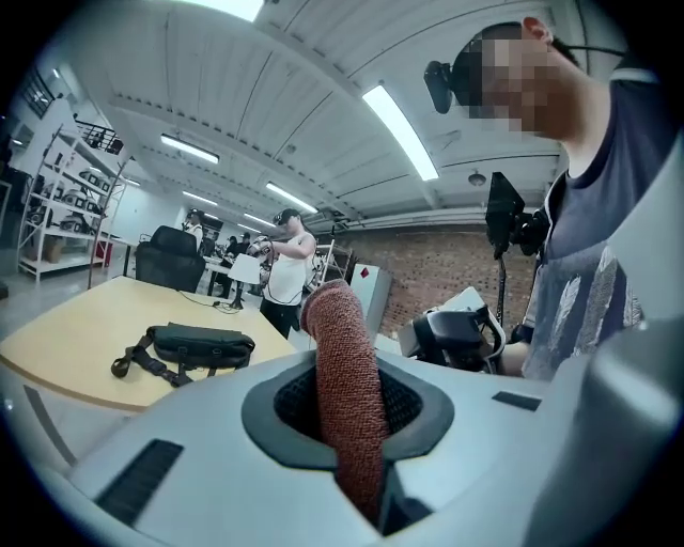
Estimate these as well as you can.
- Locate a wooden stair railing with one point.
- I don't see any wooden stair railing in this image.
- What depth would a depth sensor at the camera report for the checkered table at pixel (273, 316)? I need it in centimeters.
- I don't see any checkered table in this image.
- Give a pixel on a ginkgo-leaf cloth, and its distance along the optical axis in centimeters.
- This photo doesn't show any ginkgo-leaf cloth.
